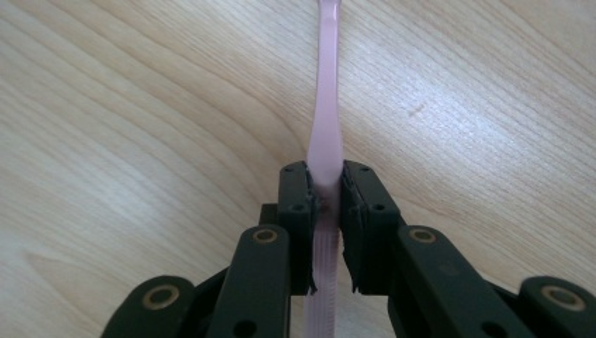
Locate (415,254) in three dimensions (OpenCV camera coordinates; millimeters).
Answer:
(25, 18, 64)

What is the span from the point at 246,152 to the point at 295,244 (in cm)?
7.5

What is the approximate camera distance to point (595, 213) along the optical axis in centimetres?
12.8

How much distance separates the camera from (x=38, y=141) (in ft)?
0.505

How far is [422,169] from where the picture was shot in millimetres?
134

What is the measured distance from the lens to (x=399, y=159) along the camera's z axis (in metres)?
0.135

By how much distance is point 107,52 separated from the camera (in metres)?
0.144

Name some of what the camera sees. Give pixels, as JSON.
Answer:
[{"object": "pink toothbrush", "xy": [326, 111]}]

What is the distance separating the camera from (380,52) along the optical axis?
0.428 feet

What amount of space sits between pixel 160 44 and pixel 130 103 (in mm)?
32

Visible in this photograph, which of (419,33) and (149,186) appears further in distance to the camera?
(149,186)

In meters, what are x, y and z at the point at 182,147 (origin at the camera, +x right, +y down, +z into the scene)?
(-0.055, -0.010, 0.145)

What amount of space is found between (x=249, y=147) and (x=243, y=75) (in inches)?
1.28

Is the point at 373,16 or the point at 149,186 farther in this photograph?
the point at 149,186

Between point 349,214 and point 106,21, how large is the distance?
14.4cm

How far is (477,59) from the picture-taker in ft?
0.415

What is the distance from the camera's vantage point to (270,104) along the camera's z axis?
0.138m
